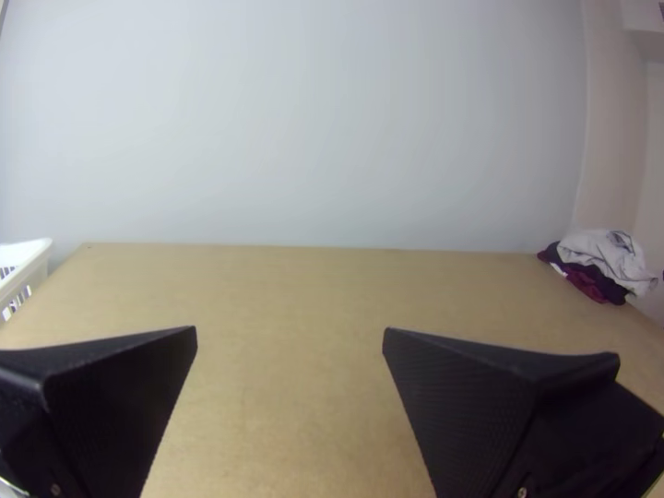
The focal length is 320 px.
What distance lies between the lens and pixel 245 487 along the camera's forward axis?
0.521ft

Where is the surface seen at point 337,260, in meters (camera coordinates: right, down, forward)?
(0.009, 0.020, 0.548)

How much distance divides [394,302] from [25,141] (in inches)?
33.27

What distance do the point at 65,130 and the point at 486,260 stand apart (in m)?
0.987

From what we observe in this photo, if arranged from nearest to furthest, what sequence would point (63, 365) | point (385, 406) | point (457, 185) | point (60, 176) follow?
1. point (63, 365)
2. point (385, 406)
3. point (60, 176)
4. point (457, 185)

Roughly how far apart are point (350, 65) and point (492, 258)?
53.4cm

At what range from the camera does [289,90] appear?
0.588 meters

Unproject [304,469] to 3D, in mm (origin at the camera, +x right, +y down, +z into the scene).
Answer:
(-14, 153, 182)

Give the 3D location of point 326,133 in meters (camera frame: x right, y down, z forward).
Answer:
(-0.006, -0.243, 0.640)

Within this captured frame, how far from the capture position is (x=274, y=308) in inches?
14.77

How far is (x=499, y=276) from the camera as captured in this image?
59.0cm

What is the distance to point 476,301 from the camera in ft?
1.535

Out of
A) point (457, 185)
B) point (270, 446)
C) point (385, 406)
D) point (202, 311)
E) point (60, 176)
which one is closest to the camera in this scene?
point (270, 446)

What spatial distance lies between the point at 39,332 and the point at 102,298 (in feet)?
0.332

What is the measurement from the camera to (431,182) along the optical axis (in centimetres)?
74.4

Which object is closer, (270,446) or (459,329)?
(270,446)

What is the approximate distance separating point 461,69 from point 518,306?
57.0cm

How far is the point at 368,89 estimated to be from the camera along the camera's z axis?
62.7 cm

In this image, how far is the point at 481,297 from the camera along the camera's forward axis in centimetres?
48.4

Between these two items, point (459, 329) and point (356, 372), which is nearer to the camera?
point (356, 372)

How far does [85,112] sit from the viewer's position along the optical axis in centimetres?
47.7

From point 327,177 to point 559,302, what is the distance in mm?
556

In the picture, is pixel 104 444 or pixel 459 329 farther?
pixel 459 329
